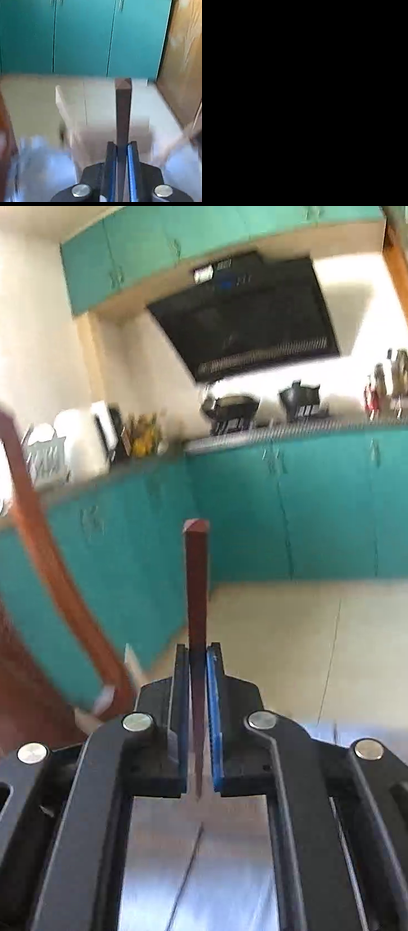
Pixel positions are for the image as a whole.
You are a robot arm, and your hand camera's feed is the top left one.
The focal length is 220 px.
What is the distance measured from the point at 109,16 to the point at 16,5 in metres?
0.669

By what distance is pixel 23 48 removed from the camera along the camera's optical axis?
60.85 inches

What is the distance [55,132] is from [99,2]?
918 millimetres

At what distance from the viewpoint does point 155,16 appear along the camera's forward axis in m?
1.519

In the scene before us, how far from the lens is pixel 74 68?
1.683 m

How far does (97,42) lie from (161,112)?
2.260 ft

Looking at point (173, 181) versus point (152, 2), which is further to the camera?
point (152, 2)

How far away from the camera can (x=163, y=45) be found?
167.9cm

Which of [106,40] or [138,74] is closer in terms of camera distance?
[106,40]

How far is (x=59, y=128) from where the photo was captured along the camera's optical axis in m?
1.223

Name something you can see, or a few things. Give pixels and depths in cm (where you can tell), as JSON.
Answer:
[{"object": "white basket", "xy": [93, 134]}, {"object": "dark brown chopstick", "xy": [123, 110]}, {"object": "blue cloth", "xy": [36, 149], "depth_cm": 48.8}]

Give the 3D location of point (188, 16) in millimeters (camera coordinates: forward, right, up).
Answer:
(1302, 570, 562)

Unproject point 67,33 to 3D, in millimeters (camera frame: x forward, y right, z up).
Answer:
(1530, -251, 481)

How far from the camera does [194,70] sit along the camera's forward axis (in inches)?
48.56

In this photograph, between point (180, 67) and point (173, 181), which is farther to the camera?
point (180, 67)

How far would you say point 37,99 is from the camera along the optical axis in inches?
57.74

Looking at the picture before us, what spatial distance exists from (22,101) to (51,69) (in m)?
0.380

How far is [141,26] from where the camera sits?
1551mm
